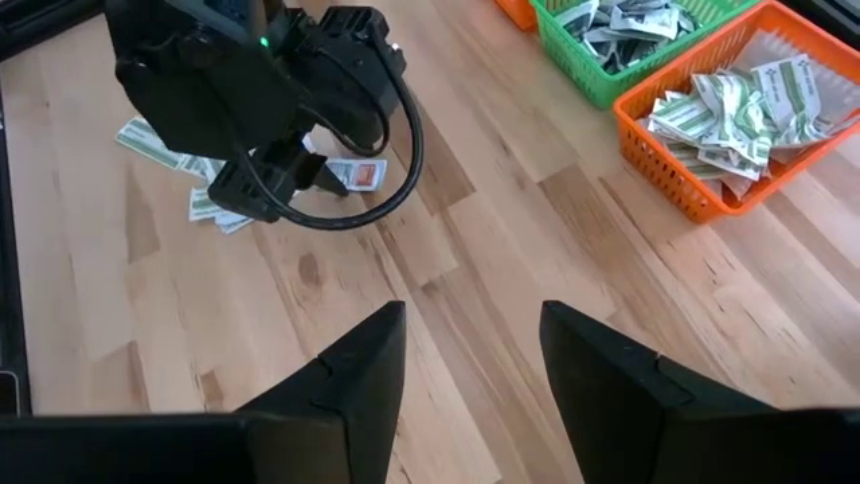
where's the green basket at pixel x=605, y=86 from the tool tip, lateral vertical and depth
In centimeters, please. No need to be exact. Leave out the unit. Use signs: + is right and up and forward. 12, 5, 25
